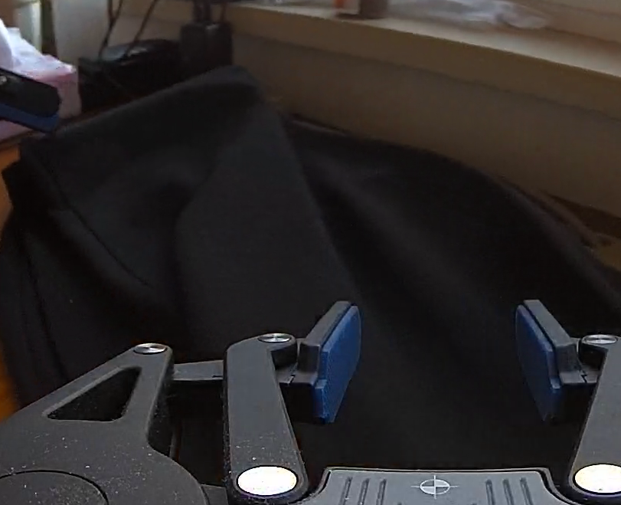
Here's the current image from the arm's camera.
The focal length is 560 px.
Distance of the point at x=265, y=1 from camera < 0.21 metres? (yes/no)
no
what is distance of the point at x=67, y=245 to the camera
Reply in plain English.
The point at x=67, y=245 appears at a camera distance of 0.300 metres.
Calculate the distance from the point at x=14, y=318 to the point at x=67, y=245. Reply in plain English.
The Euclidean distance from the point at x=14, y=318 to the point at x=67, y=245 measures 0.052 metres.
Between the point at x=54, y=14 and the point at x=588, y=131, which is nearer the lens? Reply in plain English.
Between the point at x=588, y=131 and the point at x=54, y=14, the lens is nearest to the point at x=588, y=131.
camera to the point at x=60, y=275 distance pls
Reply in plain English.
The depth at the point at x=60, y=275 is 0.292 metres.
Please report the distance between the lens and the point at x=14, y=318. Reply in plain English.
The point at x=14, y=318 has a depth from the camera of 0.270 metres.
